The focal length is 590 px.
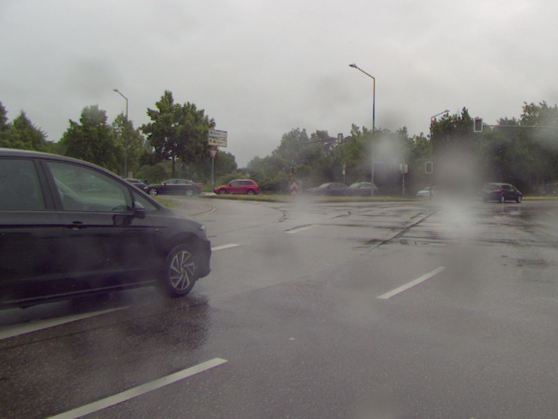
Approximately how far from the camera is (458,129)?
71.8m

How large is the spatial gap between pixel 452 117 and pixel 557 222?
49382 millimetres

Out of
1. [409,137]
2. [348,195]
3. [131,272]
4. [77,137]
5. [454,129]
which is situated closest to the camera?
[131,272]

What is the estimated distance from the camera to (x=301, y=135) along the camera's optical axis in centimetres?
3572

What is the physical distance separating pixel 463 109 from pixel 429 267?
6846 cm

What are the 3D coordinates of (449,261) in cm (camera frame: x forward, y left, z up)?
(985, -288, -85)

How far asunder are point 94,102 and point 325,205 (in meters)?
38.0

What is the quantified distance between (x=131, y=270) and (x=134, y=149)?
6833 cm

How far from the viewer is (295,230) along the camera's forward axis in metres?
36.1

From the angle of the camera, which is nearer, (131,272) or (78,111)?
(131,272)

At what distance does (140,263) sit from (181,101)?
56984 mm

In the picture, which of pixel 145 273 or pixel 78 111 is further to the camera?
pixel 78 111

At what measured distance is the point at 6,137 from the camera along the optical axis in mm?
63489

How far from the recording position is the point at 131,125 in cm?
7345

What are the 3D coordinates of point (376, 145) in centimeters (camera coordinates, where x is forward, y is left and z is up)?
(6828, -1142, 721)

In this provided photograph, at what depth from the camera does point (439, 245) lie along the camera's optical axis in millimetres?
11577

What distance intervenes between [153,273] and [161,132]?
56.3m

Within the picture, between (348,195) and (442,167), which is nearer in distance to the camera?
(348,195)

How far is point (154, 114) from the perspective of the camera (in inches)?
2398

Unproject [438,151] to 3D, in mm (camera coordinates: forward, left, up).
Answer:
(75784, -21000, 7275)

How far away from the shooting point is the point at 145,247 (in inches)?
252

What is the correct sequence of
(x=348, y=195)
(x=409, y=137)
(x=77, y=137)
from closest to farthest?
(x=348, y=195)
(x=77, y=137)
(x=409, y=137)

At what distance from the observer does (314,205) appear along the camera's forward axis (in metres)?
35.9
